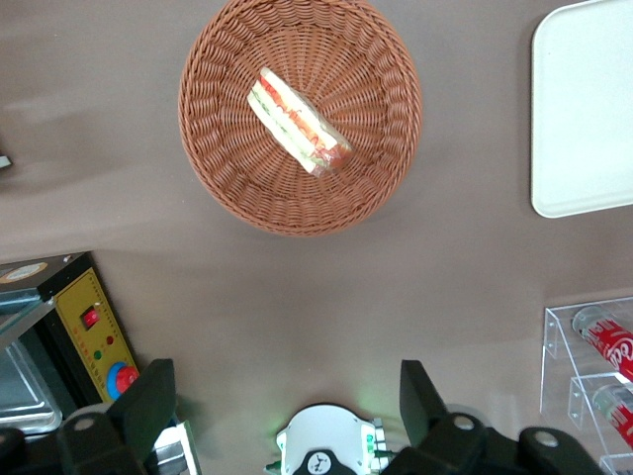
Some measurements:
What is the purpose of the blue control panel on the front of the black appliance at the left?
The control panel on the black appliance is yellow rather than blue, and it holds a switch and a knob for operating the appliance.

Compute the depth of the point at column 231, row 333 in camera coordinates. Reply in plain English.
Estimated at 65.7 centimetres.

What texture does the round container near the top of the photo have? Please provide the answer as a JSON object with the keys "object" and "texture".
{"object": "round container", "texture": "woven wicker"}

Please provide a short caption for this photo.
Sandwich in a basket on a grey surface

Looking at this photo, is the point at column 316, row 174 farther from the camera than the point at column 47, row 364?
No.

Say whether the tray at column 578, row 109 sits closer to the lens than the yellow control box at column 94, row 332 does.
Yes.

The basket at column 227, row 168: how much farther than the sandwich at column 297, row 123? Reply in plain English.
10.0 centimetres behind.

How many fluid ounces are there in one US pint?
16 US fluid ounces

